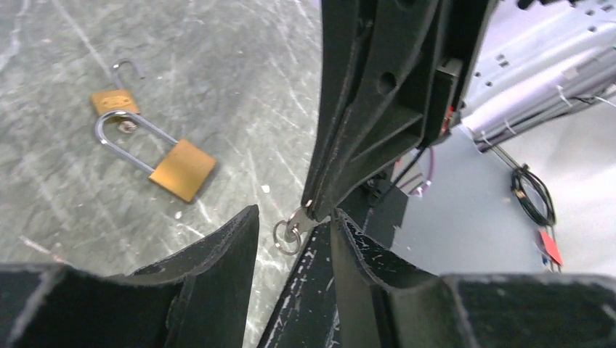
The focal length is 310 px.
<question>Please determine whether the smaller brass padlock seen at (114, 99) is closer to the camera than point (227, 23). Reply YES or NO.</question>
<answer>YES.</answer>
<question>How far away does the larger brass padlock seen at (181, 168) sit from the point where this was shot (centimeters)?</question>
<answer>Around 31.8 cm.</answer>
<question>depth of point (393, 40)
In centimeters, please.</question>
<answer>Around 12.3 cm.</answer>
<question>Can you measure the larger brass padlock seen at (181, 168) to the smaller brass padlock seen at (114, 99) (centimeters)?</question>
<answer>Around 9.8 cm.</answer>
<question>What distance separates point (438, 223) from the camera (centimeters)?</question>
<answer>Around 52.5 cm.</answer>
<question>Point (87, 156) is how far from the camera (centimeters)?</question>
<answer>Around 29.2 cm.</answer>
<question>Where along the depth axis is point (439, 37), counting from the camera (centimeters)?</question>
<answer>Around 12.9 cm.</answer>
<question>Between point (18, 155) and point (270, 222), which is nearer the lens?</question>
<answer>Point (18, 155).</answer>
